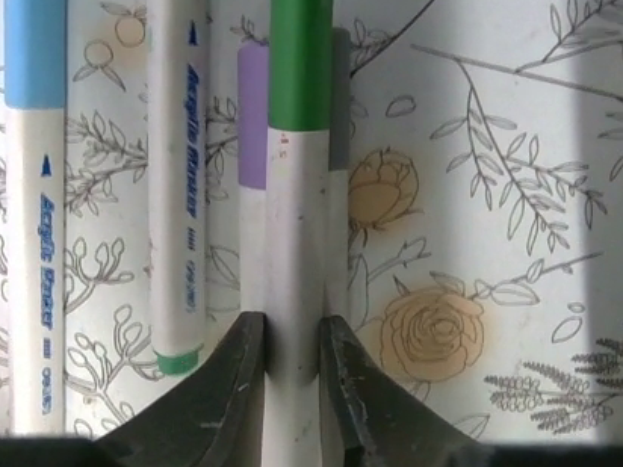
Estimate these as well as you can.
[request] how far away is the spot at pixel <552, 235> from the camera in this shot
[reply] The depth is 158 mm.
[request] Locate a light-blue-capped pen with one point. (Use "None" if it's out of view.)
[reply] <35, 180>
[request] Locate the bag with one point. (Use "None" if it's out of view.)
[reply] None
